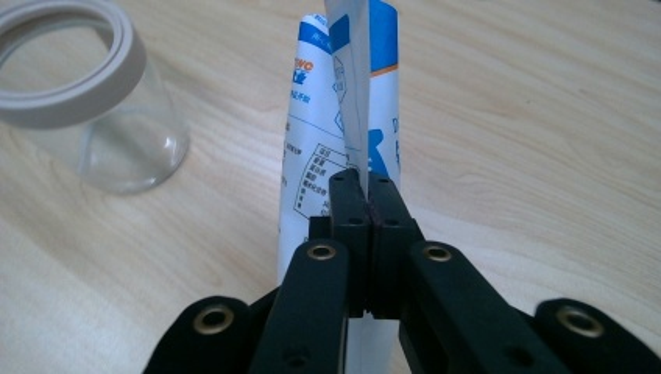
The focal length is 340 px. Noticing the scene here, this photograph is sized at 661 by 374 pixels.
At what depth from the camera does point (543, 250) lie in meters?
0.225

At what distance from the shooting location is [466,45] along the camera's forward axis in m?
0.309

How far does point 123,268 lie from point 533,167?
29.1 centimetres

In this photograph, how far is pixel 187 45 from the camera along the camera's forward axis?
294 millimetres

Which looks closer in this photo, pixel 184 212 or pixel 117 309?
pixel 117 309

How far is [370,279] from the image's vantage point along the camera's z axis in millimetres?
83

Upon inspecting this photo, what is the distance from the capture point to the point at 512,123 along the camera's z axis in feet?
0.890

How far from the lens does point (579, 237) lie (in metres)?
0.230

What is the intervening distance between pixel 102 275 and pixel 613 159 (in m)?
0.370

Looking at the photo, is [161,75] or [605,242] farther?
[161,75]

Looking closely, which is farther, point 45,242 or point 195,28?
point 195,28

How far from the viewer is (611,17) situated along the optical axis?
0.336 metres

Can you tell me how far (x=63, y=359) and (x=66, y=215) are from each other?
88mm

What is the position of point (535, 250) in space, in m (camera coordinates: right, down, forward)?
(0.137, 0.042, 0.225)

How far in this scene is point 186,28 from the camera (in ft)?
0.994

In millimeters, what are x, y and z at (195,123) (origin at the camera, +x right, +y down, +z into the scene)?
(-102, -48, 258)

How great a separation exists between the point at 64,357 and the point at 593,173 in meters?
0.366
